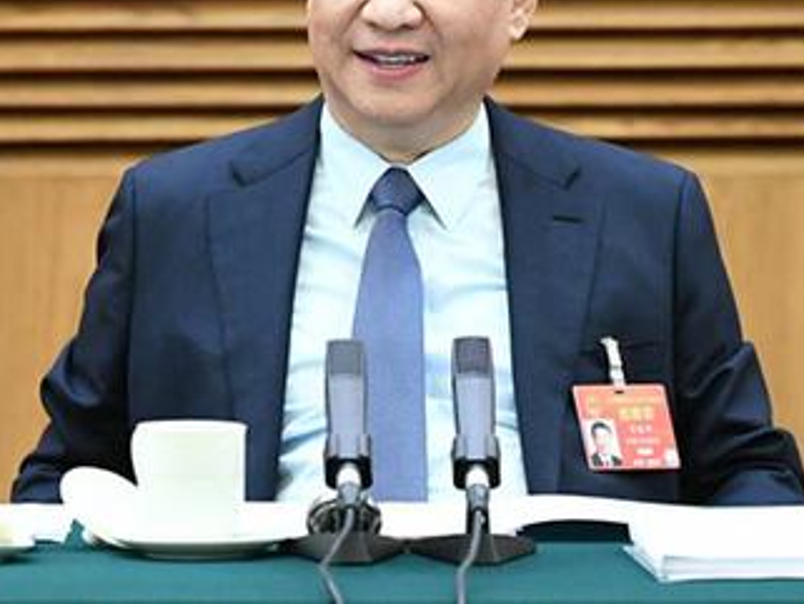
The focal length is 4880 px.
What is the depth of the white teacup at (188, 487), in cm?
416.8
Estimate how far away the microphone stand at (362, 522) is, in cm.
411.3
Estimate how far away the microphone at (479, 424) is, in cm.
413.7
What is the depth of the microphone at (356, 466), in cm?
414.1
